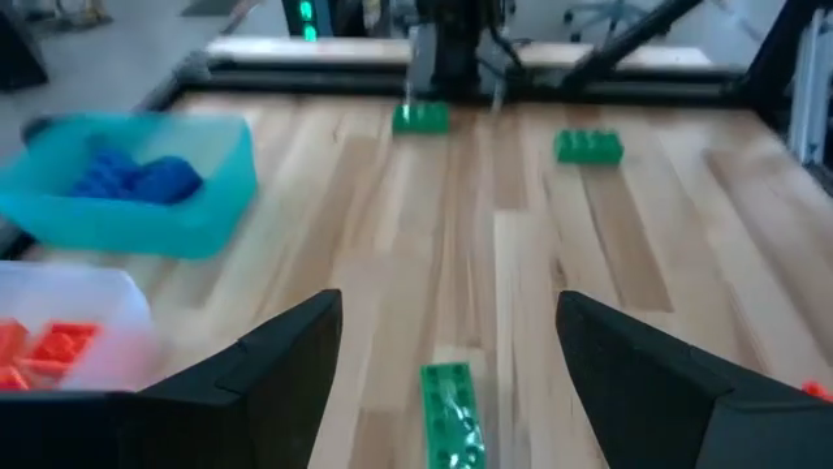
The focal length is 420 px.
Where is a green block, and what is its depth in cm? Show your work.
Pixel: (449, 405)
Endpoints: (425, 419), (477, 415)
Size in pixels = √((477 − 425)² + (419 − 415)²) = 52 px
True size ≈ 3.0 cm
Distance = focal length × true size ÷ size in pixels = 420 × 3.0 ÷ 52 = 24.2 cm
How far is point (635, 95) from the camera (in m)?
0.505
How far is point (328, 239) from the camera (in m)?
0.367
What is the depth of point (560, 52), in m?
0.554
